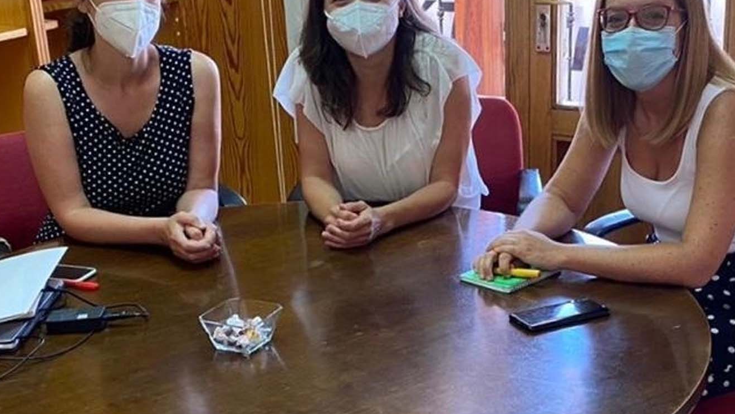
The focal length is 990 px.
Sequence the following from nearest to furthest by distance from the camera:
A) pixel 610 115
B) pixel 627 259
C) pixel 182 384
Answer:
pixel 182 384 → pixel 627 259 → pixel 610 115

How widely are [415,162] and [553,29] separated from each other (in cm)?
83

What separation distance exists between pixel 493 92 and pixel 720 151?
1381 mm

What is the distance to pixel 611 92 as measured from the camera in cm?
197

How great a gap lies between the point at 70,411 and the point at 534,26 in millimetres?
1914

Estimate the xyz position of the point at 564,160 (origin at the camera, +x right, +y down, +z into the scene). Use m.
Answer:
(0.42, -0.10, 2.09)

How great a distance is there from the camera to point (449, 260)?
1.84 metres

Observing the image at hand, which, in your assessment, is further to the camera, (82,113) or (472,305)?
(82,113)

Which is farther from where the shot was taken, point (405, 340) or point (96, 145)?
point (96, 145)

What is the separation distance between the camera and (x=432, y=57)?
2.25 metres

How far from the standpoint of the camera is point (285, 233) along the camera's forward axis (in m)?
2.05

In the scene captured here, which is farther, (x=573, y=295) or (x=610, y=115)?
(x=610, y=115)

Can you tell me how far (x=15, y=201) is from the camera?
2.42 meters

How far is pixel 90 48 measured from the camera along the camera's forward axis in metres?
2.25

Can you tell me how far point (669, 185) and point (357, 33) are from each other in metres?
0.74

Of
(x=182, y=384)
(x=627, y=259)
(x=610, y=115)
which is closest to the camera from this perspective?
(x=182, y=384)

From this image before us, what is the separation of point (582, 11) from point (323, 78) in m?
0.93

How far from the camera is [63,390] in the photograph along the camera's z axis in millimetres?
1443

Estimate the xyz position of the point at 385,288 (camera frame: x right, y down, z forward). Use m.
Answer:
(0.03, 0.14, 1.73)

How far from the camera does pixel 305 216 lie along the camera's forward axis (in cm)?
215

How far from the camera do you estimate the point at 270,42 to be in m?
3.44

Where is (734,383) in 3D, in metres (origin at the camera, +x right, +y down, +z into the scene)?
(0.67, 0.32, 1.82)

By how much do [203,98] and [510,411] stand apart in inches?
48.9
